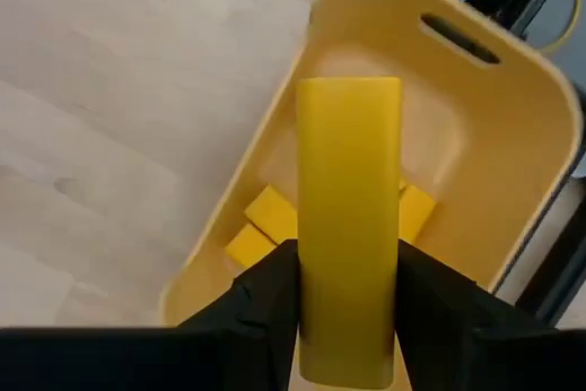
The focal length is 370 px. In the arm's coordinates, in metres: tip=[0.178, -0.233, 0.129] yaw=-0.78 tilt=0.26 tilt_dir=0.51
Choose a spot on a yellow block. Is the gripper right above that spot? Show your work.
Yellow block: pixel (349, 210)
Spot straight below the gripper: (344, 252)
Offset right in the image ~ -0.003 m
Offset up in the image ~ 0.016 m
Image right, in the arm's axes = (cos(yaw), sin(yaw)) = (cos(-0.78), sin(-0.78)) = (0.711, -0.703)
Image up, in the arm's axes = (-sin(yaw), cos(yaw)) = (0.703, 0.711)
Move = offset right * image right + offset up * image up = -0.003 * (0.711, -0.703) + 0.016 * (0.703, 0.711) = (0.009, 0.013) m
Goal = tip + move = (0.178, -0.233) + (0.009, 0.013) = (0.187, -0.220) m
Length of the move = sqrt(0.009**2 + 0.013**2) = 0.016 m
Lined up (within 0.02 m)? 0.016 < 0.02, so yes
